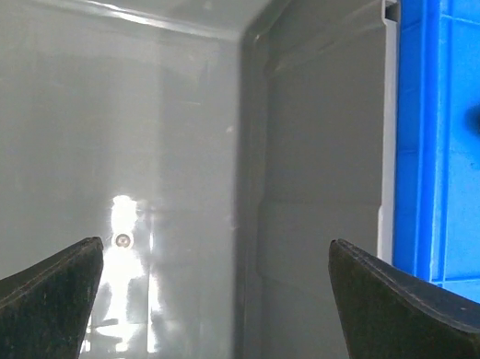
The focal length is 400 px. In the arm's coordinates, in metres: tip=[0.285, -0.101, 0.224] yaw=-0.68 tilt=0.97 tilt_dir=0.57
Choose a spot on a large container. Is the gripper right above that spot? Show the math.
Large container: at (147, 109)
Where the gripper would land: (115, 222)
Gap right in the picture ~ 0.027 m
Gap up in the picture ~ 0.103 m
Picture right, in the arm's axes = (cos(yaw), sin(yaw)) = (cos(-0.68), sin(-0.68)) = (0.778, -0.629)
Picture up, in the arm's axes = (-sin(yaw), cos(yaw)) = (0.629, 0.778)
Move = gap right * picture right + gap up * picture up = 0.027 * (0.778, -0.629) + 0.103 * (0.629, 0.778) = (0.086, 0.063) m
New position = tip + move = (0.285, -0.101) + (0.086, 0.063) = (0.371, -0.038) m
Length of the move = sqrt(0.086**2 + 0.063**2) = 0.107 m
Lined up (within 0.02 m)? 0.107 >= 0.02, so no
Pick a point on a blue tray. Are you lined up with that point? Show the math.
Blue tray: at (468, 9)
Where the gripper would land: (115, 222)
Gap right in the picture ~ 0.187 m
Gap up in the picture ~ 0.144 m
Picture right, in the arm's axes = (cos(yaw), sin(yaw)) = (cos(-0.68), sin(-0.68)) = (0.778, -0.629)
Picture up, in the arm's axes = (-sin(yaw), cos(yaw)) = (0.629, 0.778)
Move = gap right * picture right + gap up * picture up = 0.187 * (0.778, -0.629) + 0.144 * (0.629, 0.778) = (0.236, -0.006) m
New position = tip + move = (0.285, -0.101) + (0.236, -0.006) = (0.521, -0.107) m
Length of the move = sqrt(0.236**2 + (-0.006)**2) = 0.236 m
Lined up (within 0.02 m)? 0.236 >= 0.02, so no
